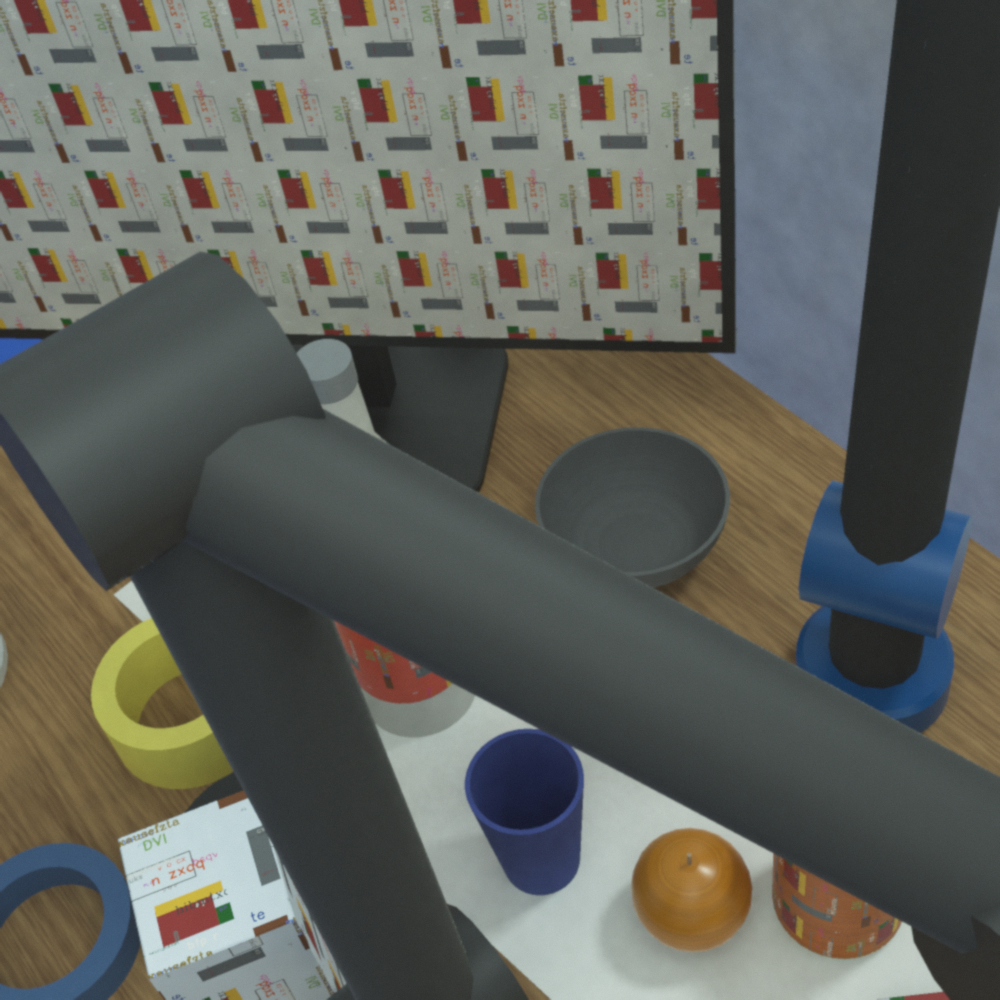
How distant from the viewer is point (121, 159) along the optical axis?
3.223 feet

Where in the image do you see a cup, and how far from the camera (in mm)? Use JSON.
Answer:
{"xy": [529, 797], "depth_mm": 885}

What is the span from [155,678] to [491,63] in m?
0.46

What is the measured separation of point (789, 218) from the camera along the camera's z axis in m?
1.47

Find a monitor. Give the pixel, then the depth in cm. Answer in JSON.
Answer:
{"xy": [383, 180], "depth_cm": 96.2}

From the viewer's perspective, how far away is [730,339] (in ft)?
3.35

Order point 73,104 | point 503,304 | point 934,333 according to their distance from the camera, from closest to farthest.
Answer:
point 934,333
point 73,104
point 503,304

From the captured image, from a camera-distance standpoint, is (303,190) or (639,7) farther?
(303,190)

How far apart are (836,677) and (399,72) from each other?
1.473ft

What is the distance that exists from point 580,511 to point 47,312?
0.42m

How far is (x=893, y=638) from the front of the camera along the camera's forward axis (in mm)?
863

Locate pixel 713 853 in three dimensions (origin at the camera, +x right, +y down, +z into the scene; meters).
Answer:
(0.116, 0.193, 0.819)

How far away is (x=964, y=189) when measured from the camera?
651 millimetres

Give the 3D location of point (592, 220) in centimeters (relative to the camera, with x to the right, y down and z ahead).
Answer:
(5.9, -17.9, 96.0)

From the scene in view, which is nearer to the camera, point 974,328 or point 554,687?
point 554,687

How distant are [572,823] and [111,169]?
0.52 m

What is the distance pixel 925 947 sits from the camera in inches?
17.88

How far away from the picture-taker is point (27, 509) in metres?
1.14

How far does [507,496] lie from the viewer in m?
1.08
